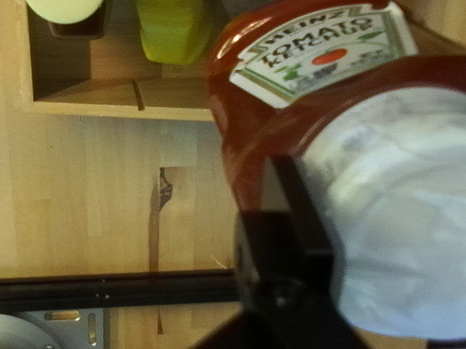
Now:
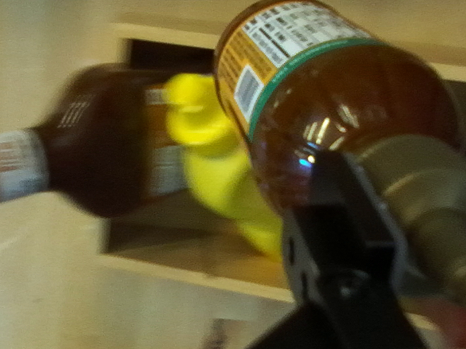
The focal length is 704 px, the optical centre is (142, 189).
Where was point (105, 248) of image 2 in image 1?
[34, 95]
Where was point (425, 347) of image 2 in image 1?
on the gripper
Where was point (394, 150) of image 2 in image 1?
moved
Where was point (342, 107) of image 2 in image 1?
moved
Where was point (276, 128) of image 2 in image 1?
moved
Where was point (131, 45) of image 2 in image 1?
out of view
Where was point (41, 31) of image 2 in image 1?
out of view
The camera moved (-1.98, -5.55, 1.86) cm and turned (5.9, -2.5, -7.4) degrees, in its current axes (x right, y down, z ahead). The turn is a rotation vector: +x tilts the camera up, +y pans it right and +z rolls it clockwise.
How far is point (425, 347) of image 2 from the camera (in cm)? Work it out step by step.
Match in image 1: it moves with the camera, so can't triangulate
Depth by eye ~ 10.8 cm
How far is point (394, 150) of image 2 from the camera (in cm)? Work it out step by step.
Match in image 1: it moved, so can't triangulate
Depth by eye ~ 15.3 cm
